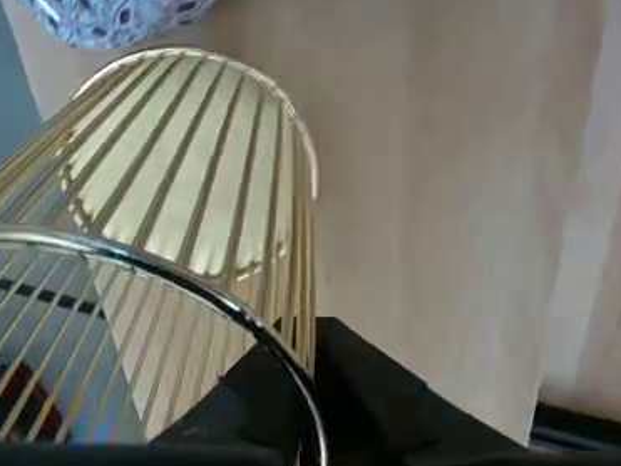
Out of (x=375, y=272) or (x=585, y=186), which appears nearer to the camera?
(x=585, y=186)

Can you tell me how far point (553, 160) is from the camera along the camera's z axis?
0.967 feet

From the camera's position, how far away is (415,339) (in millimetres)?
392

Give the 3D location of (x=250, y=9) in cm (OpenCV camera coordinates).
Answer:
(-3.6, -13.0, 31.6)

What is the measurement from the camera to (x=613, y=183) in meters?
0.290

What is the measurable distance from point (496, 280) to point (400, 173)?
0.291ft

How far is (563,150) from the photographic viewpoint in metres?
0.291

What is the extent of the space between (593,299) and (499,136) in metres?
0.111

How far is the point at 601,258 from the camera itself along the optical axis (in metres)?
0.311

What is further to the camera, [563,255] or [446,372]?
[446,372]

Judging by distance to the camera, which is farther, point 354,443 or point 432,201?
point 432,201

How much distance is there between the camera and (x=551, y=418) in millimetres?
368

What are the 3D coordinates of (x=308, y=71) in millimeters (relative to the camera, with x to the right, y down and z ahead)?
(-2, -94, 321)

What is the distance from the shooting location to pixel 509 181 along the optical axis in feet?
1.014

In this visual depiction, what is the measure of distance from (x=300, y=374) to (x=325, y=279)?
31.8 cm

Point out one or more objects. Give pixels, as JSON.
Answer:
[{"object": "gold wire basket", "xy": [81, 277]}]

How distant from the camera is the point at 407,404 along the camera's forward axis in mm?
68

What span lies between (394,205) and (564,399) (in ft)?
0.566
